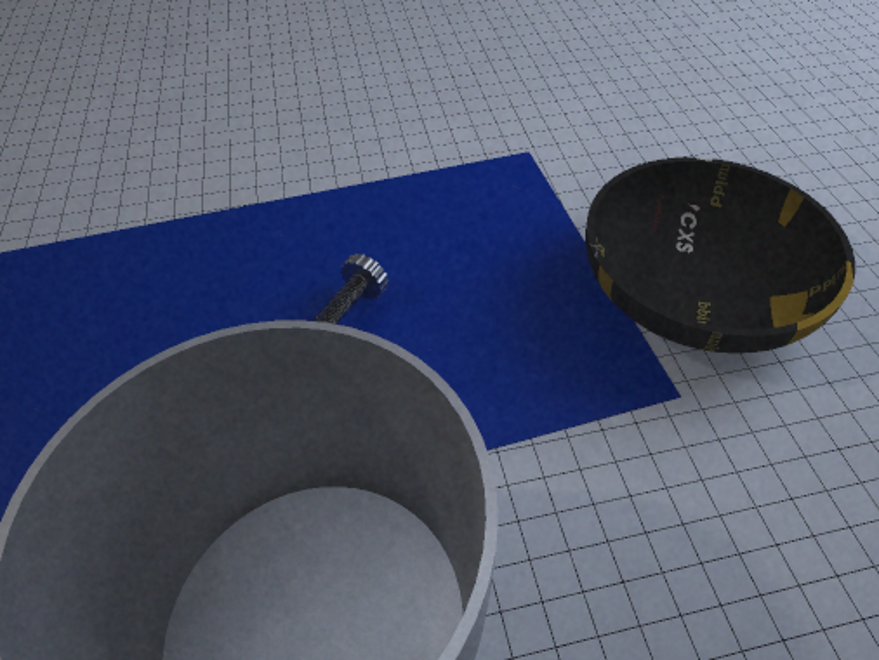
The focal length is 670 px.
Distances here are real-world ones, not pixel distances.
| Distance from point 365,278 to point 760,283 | 23.6 cm |
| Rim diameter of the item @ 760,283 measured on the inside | 13.7 cm |
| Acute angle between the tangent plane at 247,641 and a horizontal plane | 0° |
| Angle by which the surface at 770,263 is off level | 28° |
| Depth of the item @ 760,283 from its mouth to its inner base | 3.7 cm |
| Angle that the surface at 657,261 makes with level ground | 0° |
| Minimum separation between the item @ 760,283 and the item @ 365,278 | 11.6 cm |
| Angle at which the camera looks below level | 51° |
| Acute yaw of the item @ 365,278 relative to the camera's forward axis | 31° |
